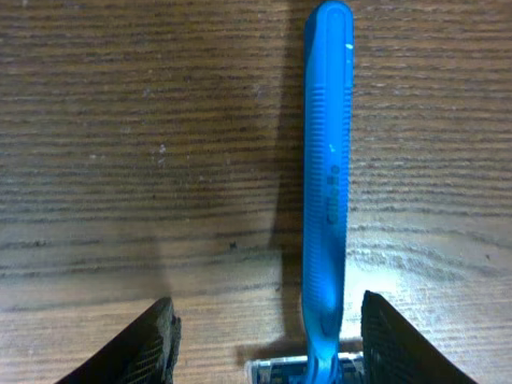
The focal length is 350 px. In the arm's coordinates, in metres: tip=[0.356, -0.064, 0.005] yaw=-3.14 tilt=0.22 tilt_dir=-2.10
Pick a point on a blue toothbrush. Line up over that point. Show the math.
Blue toothbrush: pixel (328, 81)
Spot straight below the gripper: (249, 290)
Error right in the picture ≈ 0.017 m
Error up in the picture ≈ 0.062 m
Picture right, in the arm's axes = (cos(yaw), sin(yaw)) = (cos(-3.14), sin(-3.14)) = (-1.000, -0.002)
Picture up, in the arm's axes = (-sin(yaw), cos(yaw)) = (0.002, -1.000)
Move = error right × picture right + error up × picture up = 0.017 × (-1.000, -0.002) + 0.062 × (0.002, -1.000) = (-0.017, -0.062) m
New position = tip + move = (0.356, -0.064) + (-0.017, -0.062) = (0.339, -0.126) m
Distance to move = √((-0.017)² + (-0.062)²) = 0.064 m
Lined up to begin with (within 0.02 m)? 0.064 ≥ 0.02, so no
